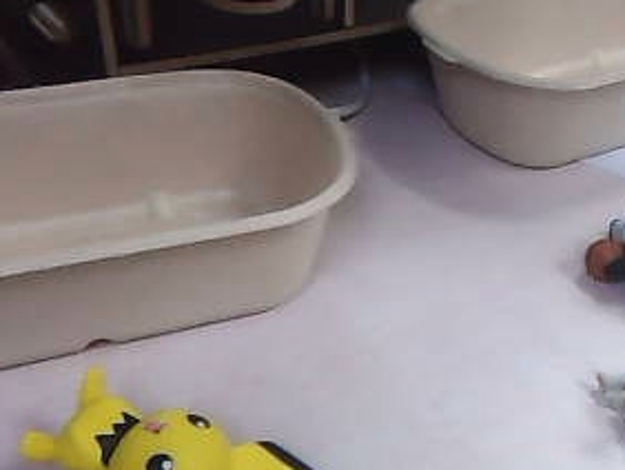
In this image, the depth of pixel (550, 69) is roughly 50.0 cm.
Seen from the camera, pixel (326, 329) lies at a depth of 33.9 cm.
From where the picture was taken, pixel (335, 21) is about 43.9 cm away.
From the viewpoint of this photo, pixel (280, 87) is 38.0 cm away.
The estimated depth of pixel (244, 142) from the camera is 39.2 cm.
